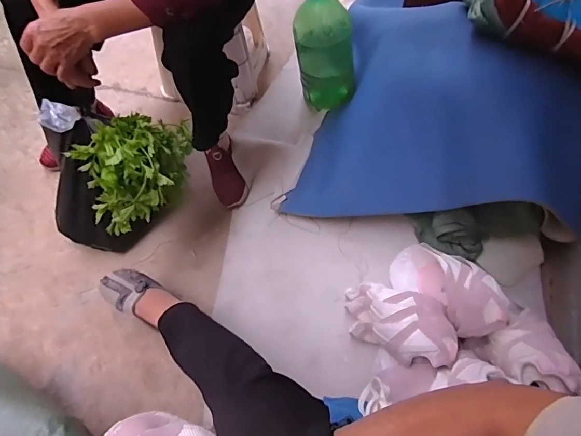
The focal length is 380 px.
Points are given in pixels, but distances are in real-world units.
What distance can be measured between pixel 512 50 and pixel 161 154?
793 millimetres

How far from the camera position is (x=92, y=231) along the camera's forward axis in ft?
3.024

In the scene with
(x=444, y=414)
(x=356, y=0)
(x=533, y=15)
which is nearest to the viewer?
(x=444, y=414)

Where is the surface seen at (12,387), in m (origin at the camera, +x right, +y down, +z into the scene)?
(-0.479, 0.294, 0.698)

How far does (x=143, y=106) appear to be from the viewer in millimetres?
1197

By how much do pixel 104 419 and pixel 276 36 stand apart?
1215mm

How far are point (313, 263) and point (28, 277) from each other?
2.205 feet

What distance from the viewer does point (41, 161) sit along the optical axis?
108.5 centimetres

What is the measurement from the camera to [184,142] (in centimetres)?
82.3

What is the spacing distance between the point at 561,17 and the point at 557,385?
0.722m

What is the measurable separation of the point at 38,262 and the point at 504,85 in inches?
45.62

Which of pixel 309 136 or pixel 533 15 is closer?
pixel 533 15

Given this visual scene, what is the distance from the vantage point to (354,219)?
99.0 centimetres

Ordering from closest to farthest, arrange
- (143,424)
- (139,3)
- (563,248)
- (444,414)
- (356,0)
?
(444,414)
(143,424)
(139,3)
(563,248)
(356,0)

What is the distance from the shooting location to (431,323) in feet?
2.279

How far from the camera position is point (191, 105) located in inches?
31.70

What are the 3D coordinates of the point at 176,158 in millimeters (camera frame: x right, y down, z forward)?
(-233, -122, 804)

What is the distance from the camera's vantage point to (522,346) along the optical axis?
2.083ft

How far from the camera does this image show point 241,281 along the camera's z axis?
896 mm

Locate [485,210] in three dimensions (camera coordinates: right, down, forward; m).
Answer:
(0.436, -0.016, 0.827)

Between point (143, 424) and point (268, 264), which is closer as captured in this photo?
point (143, 424)

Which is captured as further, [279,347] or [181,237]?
[181,237]

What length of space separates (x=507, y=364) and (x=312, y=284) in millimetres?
425
